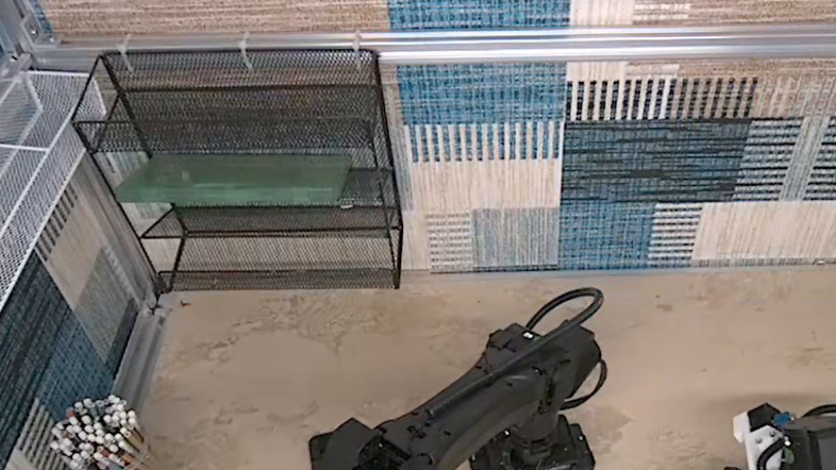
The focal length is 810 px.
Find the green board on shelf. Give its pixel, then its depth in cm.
(177, 179), 99.6 cm
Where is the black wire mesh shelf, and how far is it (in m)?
(255, 166), 1.102 m
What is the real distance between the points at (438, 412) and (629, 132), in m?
0.598
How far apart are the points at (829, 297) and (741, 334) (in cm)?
15.9
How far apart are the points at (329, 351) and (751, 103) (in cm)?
66.6
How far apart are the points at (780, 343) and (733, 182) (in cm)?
24.2
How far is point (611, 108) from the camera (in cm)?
106.3
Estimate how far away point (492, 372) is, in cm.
71.5
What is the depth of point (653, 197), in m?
1.175
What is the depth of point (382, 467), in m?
0.649
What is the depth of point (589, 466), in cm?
93.9
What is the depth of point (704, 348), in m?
1.153
